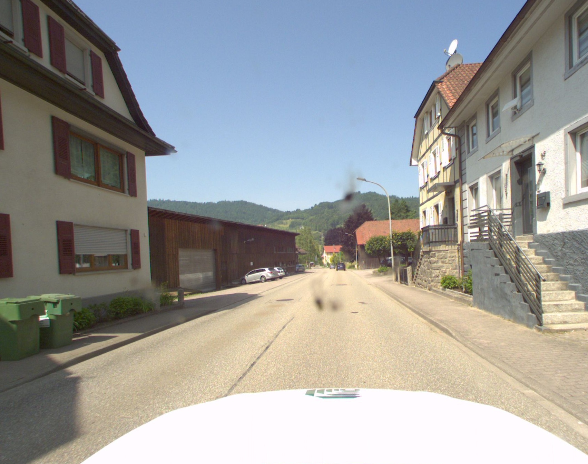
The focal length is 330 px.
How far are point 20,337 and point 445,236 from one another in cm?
1396

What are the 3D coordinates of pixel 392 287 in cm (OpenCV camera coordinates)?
(540, 300, 1751)

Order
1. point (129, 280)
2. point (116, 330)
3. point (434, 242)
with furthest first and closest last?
1. point (434, 242)
2. point (129, 280)
3. point (116, 330)

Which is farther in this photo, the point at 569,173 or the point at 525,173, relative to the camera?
the point at 525,173

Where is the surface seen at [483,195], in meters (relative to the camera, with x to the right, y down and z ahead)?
(6.74, -1.28, 11.38)

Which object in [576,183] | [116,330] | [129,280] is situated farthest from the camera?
[129,280]

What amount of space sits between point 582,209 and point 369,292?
1104 centimetres

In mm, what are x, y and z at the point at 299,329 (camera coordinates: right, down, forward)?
(162, 2273, 7751)

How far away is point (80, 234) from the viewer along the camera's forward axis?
11196 mm

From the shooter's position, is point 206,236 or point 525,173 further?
point 206,236

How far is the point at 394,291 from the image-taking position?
15.7 metres

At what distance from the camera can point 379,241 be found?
31.2 m

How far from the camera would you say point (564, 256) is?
22.7 ft

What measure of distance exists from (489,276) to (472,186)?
5827mm

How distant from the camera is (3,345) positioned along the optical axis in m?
6.30

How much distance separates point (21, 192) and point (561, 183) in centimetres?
1311

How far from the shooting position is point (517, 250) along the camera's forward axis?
310 inches

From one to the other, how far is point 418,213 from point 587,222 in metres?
14.6

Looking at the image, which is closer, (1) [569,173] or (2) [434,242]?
(1) [569,173]

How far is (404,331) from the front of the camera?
23.1 feet

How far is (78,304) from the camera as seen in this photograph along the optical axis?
24.6 ft

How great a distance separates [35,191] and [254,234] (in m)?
35.6

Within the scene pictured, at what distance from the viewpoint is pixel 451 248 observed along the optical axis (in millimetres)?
13995
